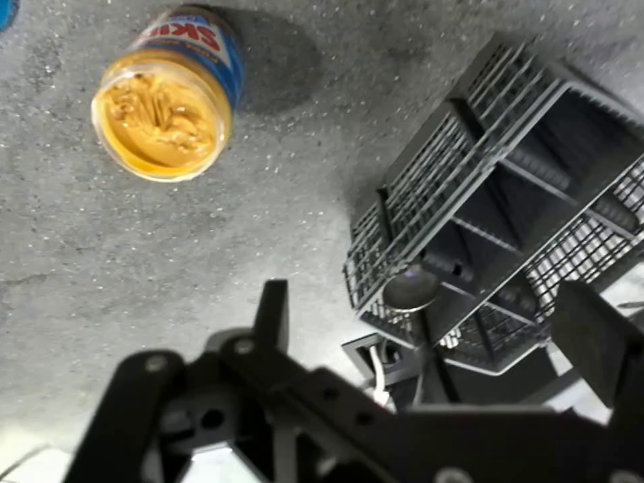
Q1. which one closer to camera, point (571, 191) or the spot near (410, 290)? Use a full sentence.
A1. Looking at point (571, 191) and the spot near (410, 290), what sits nearer the lens is point (571, 191).

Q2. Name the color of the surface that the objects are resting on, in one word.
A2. Gray

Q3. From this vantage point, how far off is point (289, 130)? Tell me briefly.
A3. Judging by eye, point (289, 130) is 16.3 inches from the camera.

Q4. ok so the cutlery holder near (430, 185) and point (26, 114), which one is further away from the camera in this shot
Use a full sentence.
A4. Of the cutlery holder near (430, 185) and point (26, 114), the camera is farther from point (26, 114).

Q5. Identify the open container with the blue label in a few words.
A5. A jar of peanut butter

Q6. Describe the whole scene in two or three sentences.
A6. An open jar of Skippy peanut butter stands on a speckled gray surface at the upper left. To the right is a black mesh rack divided into compartments, with a round metallic item near its lower left end. Dark gripper parts fill much of the bottom edge, and a white cord or plug is visible near the rack.

